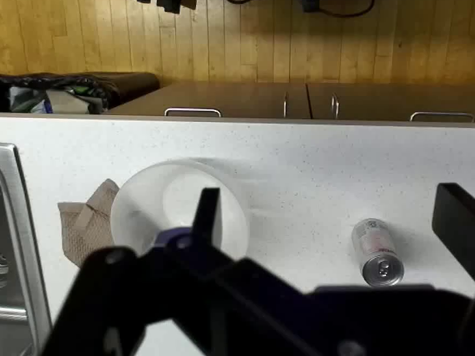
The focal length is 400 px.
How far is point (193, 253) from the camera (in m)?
0.111
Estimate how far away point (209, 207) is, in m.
0.139
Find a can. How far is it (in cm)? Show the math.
Pixel: (378, 260)
Endpoints: (359, 261), (394, 245)
Size in pixels = sqrt((394 - 359)^2 + (261 - 245)^2) = 38 px
True size: about 5.2 cm
Depth = focal length * true size / size in pixels = 400 * 5.2 / 38 = 54.7 cm
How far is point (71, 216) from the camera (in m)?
0.642
